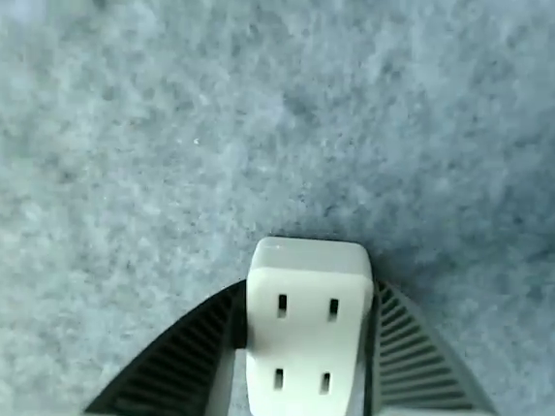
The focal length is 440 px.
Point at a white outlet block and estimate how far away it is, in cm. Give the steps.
Pixel: (306, 339)
Opposite edges: (248, 331), (359, 338)
Size in pixels = √((359 - 248)² + (338 - 331)²) = 111 px
Real size ≈ 2.8 cm
Depth = focal length · real size / size in pixels = 440 · 2.8 / 111 = 11.1 cm
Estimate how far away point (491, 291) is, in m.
0.122
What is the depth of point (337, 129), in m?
0.103
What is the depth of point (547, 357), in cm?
13.1
